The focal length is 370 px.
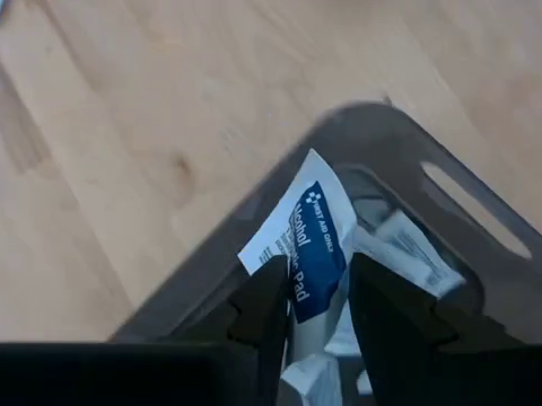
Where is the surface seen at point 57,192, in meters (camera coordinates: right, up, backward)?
(-0.141, 0.007, -0.245)

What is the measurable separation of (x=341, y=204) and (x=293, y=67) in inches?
5.88

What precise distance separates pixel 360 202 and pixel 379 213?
0.041 ft

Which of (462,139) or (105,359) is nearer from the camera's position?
(105,359)

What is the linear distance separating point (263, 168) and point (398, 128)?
8.3cm

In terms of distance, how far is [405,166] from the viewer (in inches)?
8.33

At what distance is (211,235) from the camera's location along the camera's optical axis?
8.97 inches

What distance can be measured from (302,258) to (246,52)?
0.174m

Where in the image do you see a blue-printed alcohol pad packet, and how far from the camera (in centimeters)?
(307,241), 9.8 centimeters

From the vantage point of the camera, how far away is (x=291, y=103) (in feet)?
0.734

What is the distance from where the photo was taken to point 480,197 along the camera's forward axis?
8.04 inches

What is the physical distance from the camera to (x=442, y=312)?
6.7 centimetres

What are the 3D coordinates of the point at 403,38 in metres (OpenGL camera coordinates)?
(0.079, 0.098, -0.215)

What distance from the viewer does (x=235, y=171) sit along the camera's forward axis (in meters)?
0.227

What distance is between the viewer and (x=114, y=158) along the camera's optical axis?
24.0 centimetres

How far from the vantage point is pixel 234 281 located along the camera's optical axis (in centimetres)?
22.4

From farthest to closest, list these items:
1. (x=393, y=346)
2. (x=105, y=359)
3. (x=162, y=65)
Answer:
1. (x=162, y=65)
2. (x=393, y=346)
3. (x=105, y=359)

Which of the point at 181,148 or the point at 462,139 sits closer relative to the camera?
the point at 462,139
